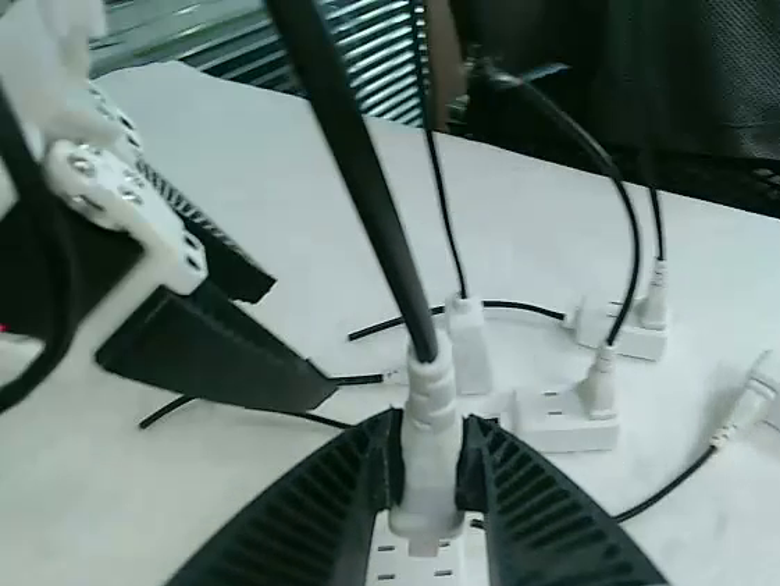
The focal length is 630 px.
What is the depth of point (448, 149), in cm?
53.4
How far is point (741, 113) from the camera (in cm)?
58.0
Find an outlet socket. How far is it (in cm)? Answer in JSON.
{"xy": [415, 576], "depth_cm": 25.5}
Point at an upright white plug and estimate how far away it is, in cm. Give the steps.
Location: (427, 391)
Endpoints: (400, 436), (460, 437)
Apparent span = √((460 - 400)² + (437 - 436)²) = 60 px
Actual span ≈ 1.2 cm
Depth = focal length × actual span / apparent span = 630 × 1.2 / 60 = 12.6 cm
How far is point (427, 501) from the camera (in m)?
0.128
